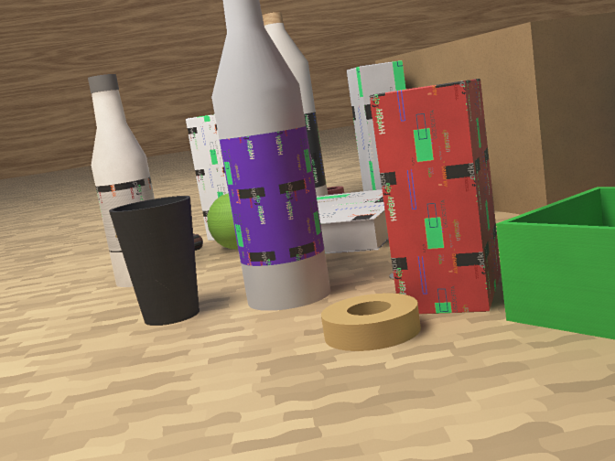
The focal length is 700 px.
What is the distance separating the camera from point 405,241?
520mm

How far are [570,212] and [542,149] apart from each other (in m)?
0.28

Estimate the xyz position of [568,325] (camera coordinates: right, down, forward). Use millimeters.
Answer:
(169, 61, 447)

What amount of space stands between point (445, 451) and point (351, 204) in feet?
1.90

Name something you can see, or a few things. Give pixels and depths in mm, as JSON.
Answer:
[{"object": "cup", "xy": [159, 257], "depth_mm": 592}, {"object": "box", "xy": [438, 195], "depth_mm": 504}]

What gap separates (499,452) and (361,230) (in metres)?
0.47

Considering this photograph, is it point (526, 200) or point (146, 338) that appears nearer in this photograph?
point (146, 338)

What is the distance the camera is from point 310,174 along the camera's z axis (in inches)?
23.74

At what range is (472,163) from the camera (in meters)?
0.49

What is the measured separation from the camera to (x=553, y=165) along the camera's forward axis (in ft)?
2.59

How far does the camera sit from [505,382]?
0.39 meters

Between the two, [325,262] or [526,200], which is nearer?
[325,262]

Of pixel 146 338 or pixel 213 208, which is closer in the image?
pixel 146 338

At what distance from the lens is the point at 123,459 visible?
0.37 metres

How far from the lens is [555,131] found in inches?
30.92

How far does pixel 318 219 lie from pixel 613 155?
0.42m

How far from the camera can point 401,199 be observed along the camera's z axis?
51.4 cm

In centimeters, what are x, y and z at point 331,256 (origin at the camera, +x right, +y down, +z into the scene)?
(2.7, 2.9, 77.3)
